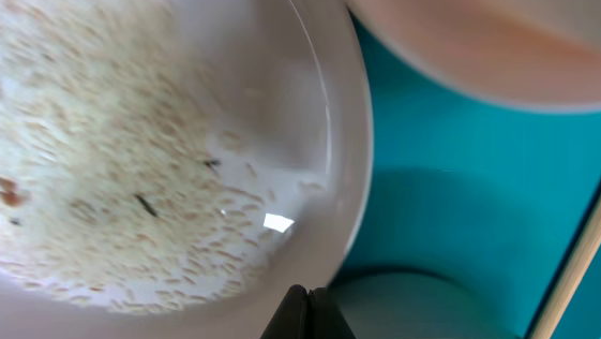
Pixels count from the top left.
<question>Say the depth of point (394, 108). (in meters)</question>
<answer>Roughly 0.118 meters.</answer>
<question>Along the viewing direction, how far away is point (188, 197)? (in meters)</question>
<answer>It's about 0.130 meters away.</answer>
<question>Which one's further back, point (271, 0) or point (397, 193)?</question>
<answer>Looks like point (397, 193).</answer>
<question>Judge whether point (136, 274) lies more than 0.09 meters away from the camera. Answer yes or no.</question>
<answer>yes</answer>
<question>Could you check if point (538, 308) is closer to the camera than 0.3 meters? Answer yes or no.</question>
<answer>yes</answer>
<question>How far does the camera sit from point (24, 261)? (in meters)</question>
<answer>Maybe 0.143 meters.</answer>
